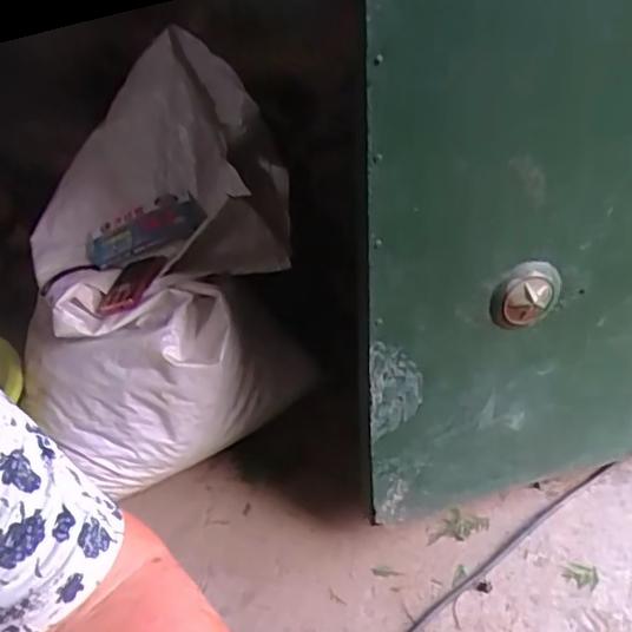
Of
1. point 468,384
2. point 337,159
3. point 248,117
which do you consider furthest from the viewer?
point 337,159

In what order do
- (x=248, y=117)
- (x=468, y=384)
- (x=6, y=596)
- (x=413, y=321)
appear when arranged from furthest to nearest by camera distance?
(x=248, y=117) > (x=468, y=384) > (x=413, y=321) > (x=6, y=596)

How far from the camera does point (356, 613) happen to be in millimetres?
829

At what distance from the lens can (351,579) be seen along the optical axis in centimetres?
86.6

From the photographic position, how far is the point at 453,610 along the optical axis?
817 mm

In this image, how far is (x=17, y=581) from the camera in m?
0.25

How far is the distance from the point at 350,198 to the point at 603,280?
529mm

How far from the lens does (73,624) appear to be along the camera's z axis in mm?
261

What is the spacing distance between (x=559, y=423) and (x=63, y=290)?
2.285 feet

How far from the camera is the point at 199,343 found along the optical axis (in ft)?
3.02

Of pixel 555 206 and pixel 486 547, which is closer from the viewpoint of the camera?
pixel 555 206

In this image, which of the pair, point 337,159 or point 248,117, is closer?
point 248,117

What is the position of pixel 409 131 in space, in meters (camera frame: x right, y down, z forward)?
(0.121, -0.239, 0.854)

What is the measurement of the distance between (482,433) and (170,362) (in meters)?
0.42

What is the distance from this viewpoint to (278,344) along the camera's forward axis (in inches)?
44.94

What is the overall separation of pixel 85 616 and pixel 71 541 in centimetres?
3.0

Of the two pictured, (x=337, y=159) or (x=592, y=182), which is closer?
(x=592, y=182)

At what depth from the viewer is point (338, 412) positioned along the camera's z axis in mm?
1105

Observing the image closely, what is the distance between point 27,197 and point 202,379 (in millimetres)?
627

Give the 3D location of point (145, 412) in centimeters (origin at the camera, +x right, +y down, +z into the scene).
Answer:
(-23.4, 13.2, 90.8)

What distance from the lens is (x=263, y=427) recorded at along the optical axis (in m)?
1.09

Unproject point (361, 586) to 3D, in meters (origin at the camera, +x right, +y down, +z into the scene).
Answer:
(0.059, 0.351, 0.856)

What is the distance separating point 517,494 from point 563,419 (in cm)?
17.1
